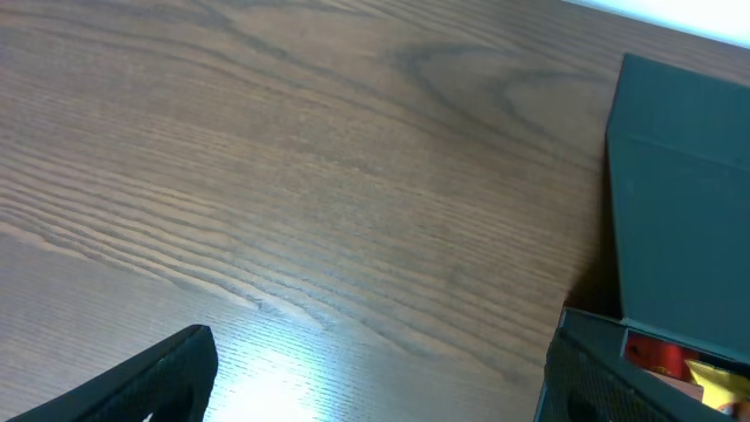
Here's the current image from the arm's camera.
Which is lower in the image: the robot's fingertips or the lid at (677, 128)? The robot's fingertips.
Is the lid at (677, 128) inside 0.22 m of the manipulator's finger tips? No.
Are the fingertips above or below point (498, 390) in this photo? Above.
